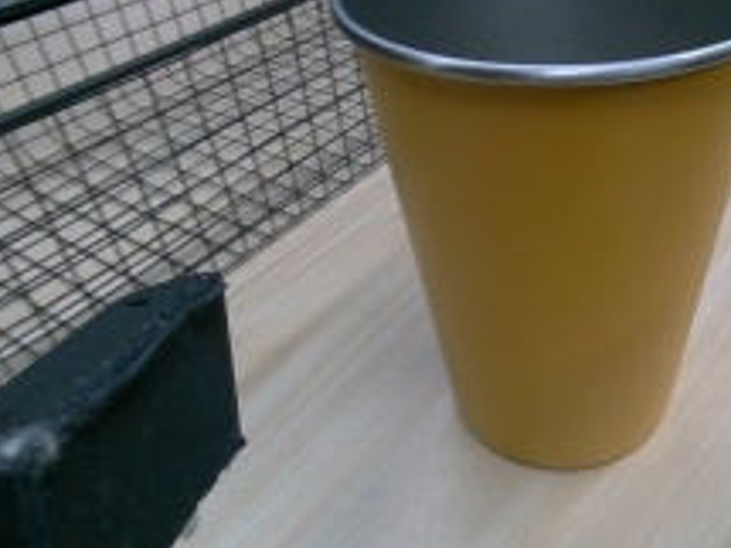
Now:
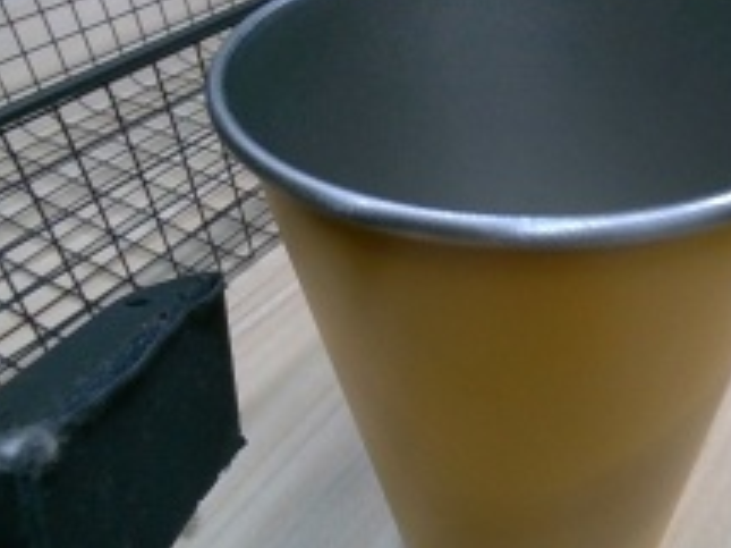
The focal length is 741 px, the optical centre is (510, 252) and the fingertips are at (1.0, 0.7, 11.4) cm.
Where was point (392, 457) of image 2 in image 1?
[450, 307]
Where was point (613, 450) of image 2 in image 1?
[625, 295]
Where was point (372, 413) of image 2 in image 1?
[433, 257]
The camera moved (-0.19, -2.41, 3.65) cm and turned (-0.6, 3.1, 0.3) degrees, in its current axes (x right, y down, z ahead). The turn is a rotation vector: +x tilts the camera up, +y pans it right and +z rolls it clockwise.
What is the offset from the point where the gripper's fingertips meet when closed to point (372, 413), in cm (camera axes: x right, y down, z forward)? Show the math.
Same point in image 1: (433, 257)
Lens distortion: small
Without the rotation = (433, 257) rotated by (0.6, -3.1, -0.3) degrees = (392, 250)
Parallax in y = 250 - 413 = -163 px
Pixels from centre = 250 - 252 = -2 px
Depth = (focal length * move down - pixels from centre * move ahead) / parallax = (741 * (-2.41) - (-2) * 3.65) / (-163) = (-1785.81 - (-7.3)) / (-163) = -1778.51 / (-163) = 10.9 cm
Right of the camera = (x - centre x) * depth / focal length = (372 - 510) * 10.9 / 741 = -2.0 cm
Down from the camera = (y - centre y) * depth / focal length = (413 - 252) * 10.9 / 741 = 2.4 cm
From the fingertips = (right, down, depth) - fingertips = (-2.0, 2.4, 10.9) - (1.0, 0.7, 11.4) = (-3.0, 1.7, -0.5) cm
Is that point where the fingertips would close? maybe
